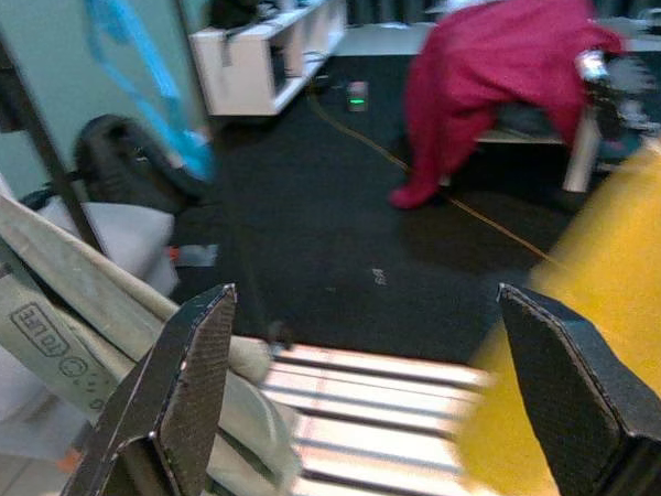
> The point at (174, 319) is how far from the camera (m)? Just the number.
0.098
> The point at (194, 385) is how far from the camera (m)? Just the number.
0.079
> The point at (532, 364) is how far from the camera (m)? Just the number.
0.095
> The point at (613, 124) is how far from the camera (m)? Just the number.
1.111
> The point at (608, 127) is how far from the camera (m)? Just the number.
1.121
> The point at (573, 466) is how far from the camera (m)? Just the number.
0.080
